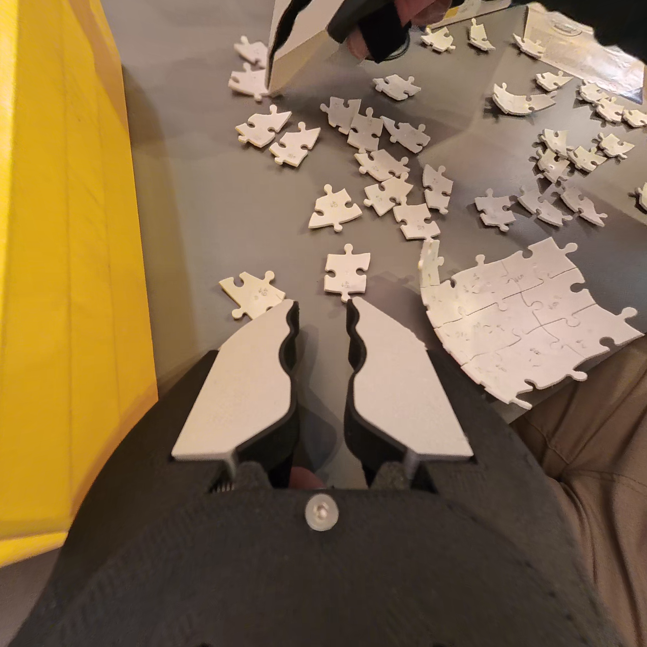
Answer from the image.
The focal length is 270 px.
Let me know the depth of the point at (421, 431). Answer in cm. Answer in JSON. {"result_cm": 6.7}
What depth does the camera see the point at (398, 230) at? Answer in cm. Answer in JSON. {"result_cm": 19.2}
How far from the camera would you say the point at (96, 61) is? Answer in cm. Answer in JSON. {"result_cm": 13.1}
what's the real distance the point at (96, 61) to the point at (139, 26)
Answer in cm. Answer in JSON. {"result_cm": 13.3}
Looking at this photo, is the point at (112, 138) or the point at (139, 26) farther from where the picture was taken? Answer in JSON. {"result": "point at (139, 26)"}
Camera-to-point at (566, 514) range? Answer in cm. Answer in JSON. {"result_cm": 20.6}
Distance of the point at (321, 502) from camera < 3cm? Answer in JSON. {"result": false}
